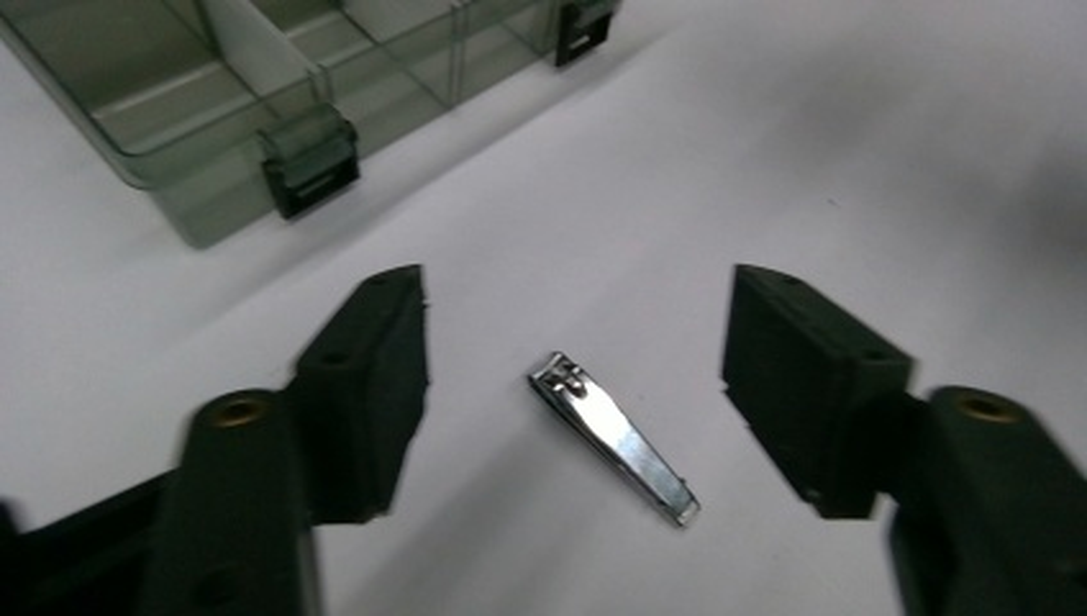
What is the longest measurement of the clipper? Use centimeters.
5.5
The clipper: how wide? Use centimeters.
1.1
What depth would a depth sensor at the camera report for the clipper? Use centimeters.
15.0
